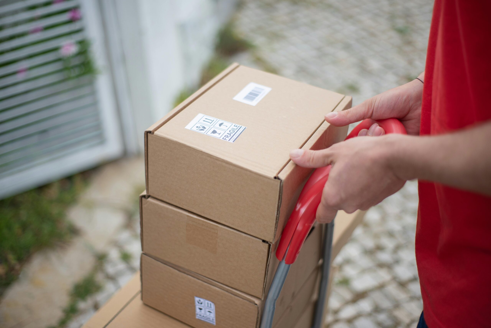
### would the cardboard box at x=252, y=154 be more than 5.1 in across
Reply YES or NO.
YES

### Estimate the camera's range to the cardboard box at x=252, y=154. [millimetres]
about 719 mm

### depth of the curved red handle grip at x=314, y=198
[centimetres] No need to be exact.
about 73 cm

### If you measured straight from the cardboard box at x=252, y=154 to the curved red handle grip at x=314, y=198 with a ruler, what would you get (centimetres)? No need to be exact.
about 11 cm

